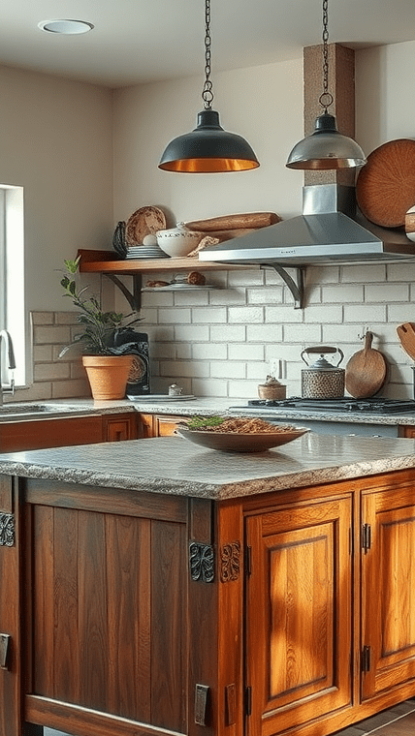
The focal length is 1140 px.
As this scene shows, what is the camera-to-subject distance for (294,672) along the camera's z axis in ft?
10.6

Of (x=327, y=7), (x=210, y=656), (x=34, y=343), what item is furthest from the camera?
(x=34, y=343)

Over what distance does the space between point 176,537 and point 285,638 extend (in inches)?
17.2

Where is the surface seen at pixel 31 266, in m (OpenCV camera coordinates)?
(-0.95, -0.55, 6.22)

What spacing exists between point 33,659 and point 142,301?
3.46 m

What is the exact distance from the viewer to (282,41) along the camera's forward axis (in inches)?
219

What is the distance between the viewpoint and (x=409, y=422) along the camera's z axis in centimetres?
485

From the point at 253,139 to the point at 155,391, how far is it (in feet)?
5.02

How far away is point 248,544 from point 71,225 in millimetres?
3749

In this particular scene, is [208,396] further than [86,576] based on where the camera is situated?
Yes

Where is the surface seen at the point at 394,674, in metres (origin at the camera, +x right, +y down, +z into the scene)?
(0.60, 0.98, 3.64)

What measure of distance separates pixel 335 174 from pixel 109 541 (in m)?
2.84

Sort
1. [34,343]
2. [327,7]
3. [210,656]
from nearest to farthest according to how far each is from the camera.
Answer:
[210,656]
[327,7]
[34,343]

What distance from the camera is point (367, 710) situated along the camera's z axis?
3.54 m

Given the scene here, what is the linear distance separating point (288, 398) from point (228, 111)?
1640mm

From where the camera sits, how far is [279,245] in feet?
17.5

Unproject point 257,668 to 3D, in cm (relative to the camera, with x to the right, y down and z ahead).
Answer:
(14, 82, 308)

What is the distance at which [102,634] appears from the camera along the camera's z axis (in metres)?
3.27

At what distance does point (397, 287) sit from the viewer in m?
5.61

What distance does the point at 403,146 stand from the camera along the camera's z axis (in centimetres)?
551

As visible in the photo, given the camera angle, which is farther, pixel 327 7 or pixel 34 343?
pixel 34 343

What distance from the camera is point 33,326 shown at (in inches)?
246

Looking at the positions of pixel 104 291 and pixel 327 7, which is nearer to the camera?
pixel 327 7
